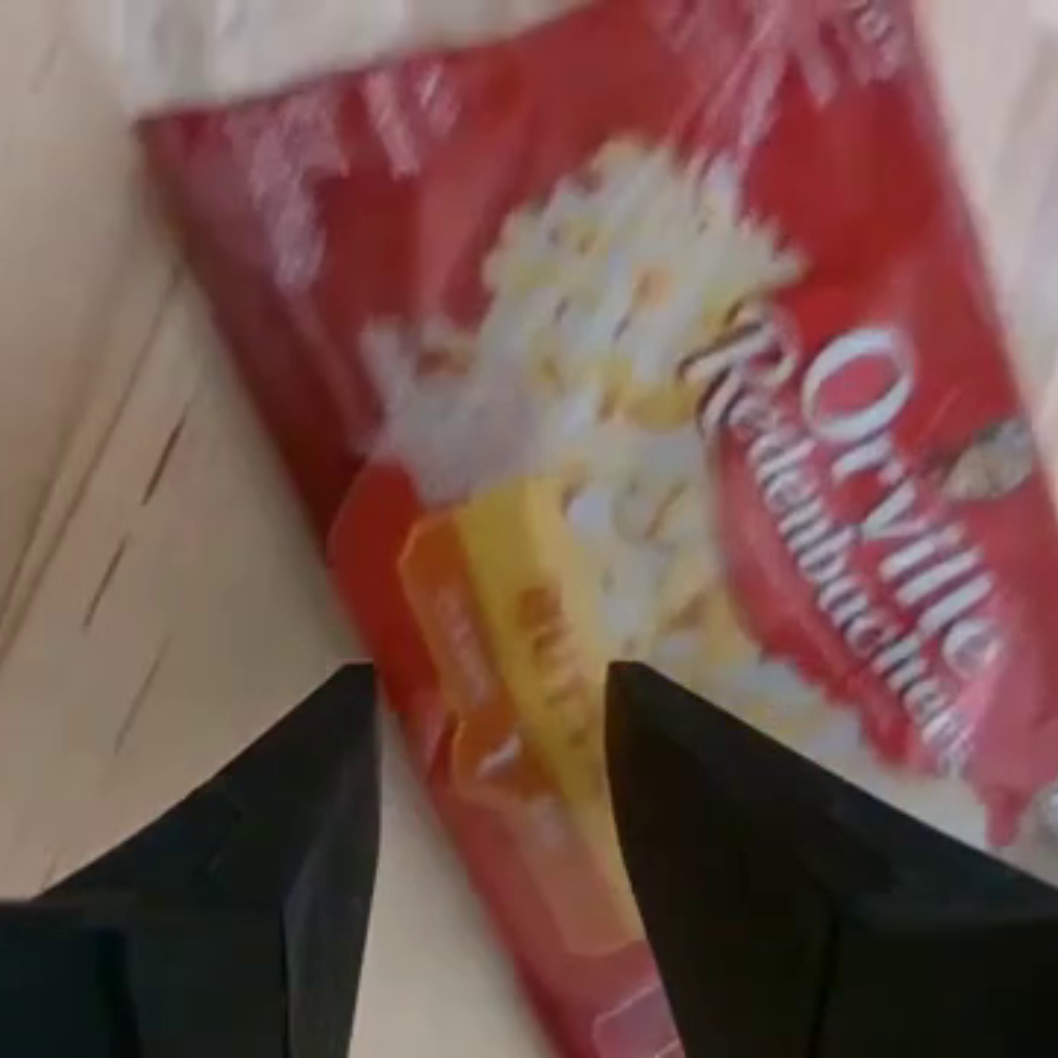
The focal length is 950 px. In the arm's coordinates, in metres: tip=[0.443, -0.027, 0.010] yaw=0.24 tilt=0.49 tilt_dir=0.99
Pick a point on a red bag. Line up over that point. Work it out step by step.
Red bag: pixel (586, 263)
Going straight down, the gripper lands at: (502, 693)
Offset right in the image: about 0.008 m
Offset up in the image: about 0.050 m
Image right, in the arm's axes = (cos(yaw), sin(yaw)) = (cos(0.24), sin(0.24)) = (0.971, 0.238)
Image up, in the arm's axes = (-sin(yaw), cos(yaw)) = (-0.238, 0.971)
Move = offset right * image right + offset up * image up = 0.008 * (0.971, 0.238) + 0.050 * (-0.238, 0.971) = (-0.004, 0.050) m
New position = tip + move = (0.443, -0.027) + (-0.004, 0.050) = (0.439, 0.023) m
Length of the move = sqrt((-0.004)^2 + 0.050^2) = 0.050 m
Already lined up (within 0.02 m)? 0.050 >= 0.02, so no
